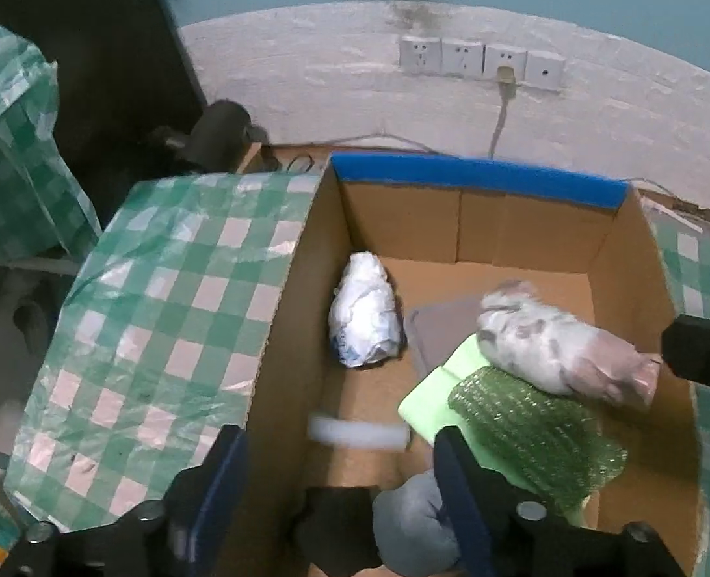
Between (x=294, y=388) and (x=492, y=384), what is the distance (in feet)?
0.39

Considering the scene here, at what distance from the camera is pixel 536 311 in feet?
0.69

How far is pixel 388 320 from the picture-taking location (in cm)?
27.6

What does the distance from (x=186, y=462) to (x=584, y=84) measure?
91.8 cm

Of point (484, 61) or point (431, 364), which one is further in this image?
point (484, 61)

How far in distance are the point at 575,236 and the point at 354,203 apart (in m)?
0.18

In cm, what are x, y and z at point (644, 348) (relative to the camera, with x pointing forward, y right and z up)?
(20.4, 18.5, -3.3)

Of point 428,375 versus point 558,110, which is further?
point 558,110

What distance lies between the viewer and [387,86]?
2.613 ft

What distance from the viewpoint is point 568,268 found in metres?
0.32

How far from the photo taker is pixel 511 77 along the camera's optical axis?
0.69m

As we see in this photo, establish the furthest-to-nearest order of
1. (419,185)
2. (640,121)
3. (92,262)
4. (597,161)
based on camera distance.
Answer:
(597,161)
(640,121)
(92,262)
(419,185)

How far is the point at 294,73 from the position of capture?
805 millimetres

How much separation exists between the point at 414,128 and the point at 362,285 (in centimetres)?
70.9

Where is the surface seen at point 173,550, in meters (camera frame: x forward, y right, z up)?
(0.060, -0.036, -0.051)

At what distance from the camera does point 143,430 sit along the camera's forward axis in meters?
0.29

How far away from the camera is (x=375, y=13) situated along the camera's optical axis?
2.145ft

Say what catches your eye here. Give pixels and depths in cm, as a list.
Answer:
- crumpled white wad (365,321): 27.2 cm
- white foam roll (357,434): 26.8 cm
- cardboard box (276,360): 20.4 cm
- green bubble wrap (530,444): 19.2 cm
